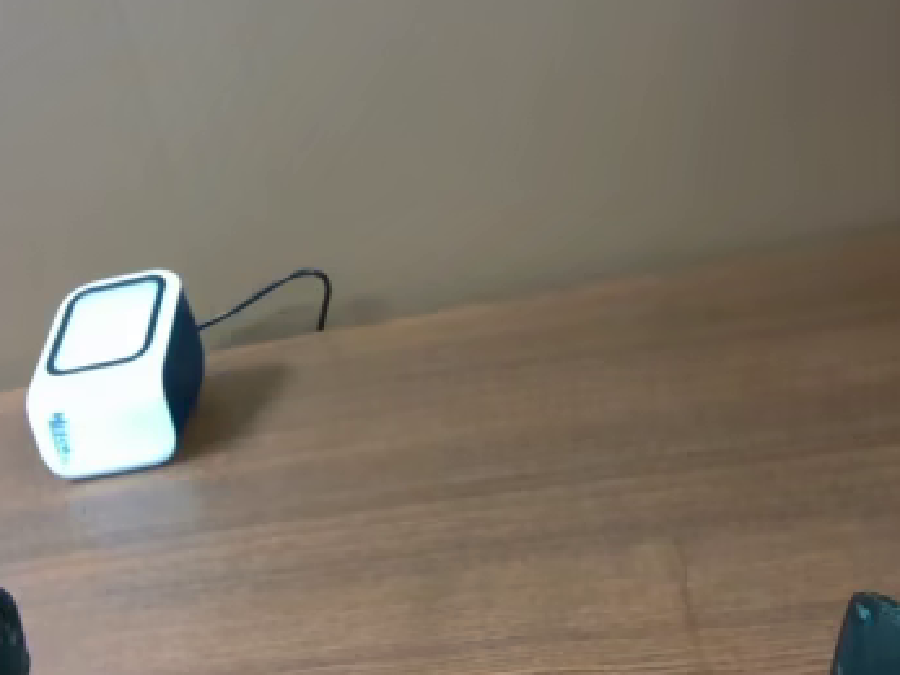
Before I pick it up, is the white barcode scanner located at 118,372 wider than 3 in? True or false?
True.
